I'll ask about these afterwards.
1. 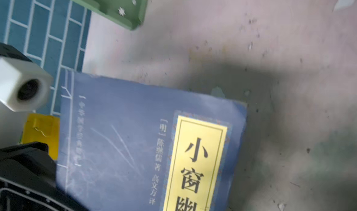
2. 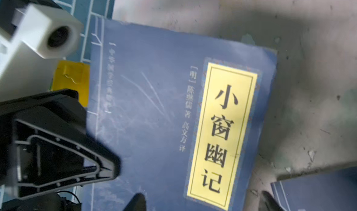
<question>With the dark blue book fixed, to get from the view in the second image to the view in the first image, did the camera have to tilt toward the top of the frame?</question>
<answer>Yes.</answer>
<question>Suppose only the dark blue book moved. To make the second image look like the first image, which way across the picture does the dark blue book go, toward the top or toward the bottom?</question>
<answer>Toward the bottom.</answer>
